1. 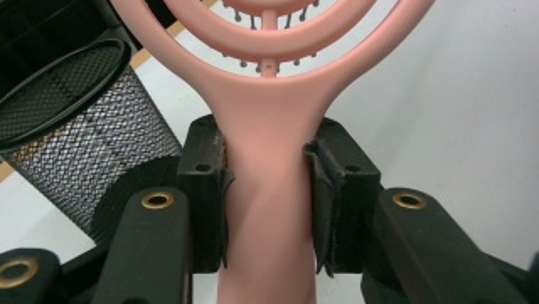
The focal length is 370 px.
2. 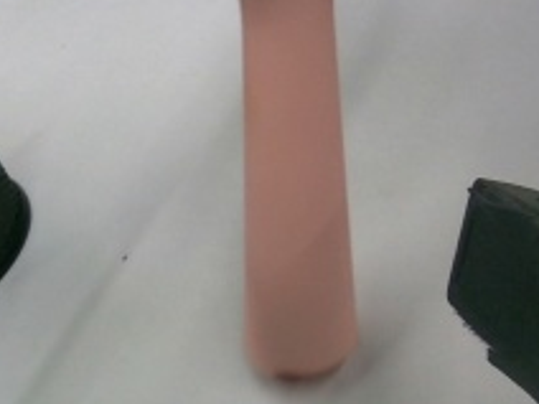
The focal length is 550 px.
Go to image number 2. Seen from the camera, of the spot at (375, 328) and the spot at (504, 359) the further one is the spot at (375, 328).
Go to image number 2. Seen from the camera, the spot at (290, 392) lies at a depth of 15.1cm.
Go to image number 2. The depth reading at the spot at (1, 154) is 25.1cm.
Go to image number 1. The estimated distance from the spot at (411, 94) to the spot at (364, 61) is 17.5cm.
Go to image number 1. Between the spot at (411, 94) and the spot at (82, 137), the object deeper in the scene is the spot at (411, 94).
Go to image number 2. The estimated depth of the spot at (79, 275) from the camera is 19.1cm.
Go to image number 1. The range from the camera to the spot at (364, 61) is 8.1cm.
